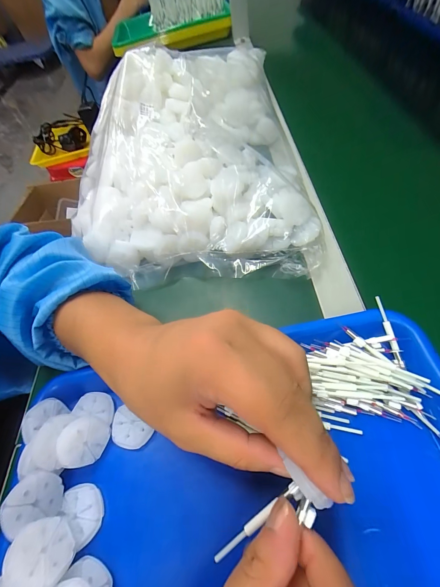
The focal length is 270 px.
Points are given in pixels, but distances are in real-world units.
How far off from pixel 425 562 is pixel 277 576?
12.7 centimetres

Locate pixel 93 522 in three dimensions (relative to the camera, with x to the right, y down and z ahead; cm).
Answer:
(-9.2, 16.6, 19.3)

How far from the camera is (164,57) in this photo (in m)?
0.414

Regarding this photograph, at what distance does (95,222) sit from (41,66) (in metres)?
2.568

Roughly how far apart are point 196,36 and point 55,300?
76.7 cm

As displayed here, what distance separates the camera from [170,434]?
0.497ft

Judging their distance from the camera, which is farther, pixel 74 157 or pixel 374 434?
pixel 74 157

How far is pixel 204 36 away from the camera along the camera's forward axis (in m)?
0.651

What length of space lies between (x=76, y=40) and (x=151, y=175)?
74.2 centimetres

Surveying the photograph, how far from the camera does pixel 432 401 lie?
0.633 feet

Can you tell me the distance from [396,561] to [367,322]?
15.8 cm

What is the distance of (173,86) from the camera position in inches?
16.91

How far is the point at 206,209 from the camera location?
1.035ft

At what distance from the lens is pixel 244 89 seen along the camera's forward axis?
42.2cm

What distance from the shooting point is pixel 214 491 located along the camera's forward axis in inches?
8.22

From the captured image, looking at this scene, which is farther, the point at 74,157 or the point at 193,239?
the point at 74,157

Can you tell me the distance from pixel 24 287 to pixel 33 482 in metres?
0.144

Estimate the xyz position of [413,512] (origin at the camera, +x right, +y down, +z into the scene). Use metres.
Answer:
(0.133, 0.150, 0.183)

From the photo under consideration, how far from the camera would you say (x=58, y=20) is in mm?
687

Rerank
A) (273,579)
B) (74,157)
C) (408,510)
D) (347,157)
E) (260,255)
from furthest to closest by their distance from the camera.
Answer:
1. (347,157)
2. (74,157)
3. (260,255)
4. (408,510)
5. (273,579)

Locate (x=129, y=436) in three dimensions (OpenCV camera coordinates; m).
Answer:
(-0.075, 0.118, 0.220)

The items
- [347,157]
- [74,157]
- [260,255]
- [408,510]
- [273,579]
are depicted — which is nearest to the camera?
[273,579]

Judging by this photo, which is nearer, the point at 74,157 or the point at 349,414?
the point at 349,414
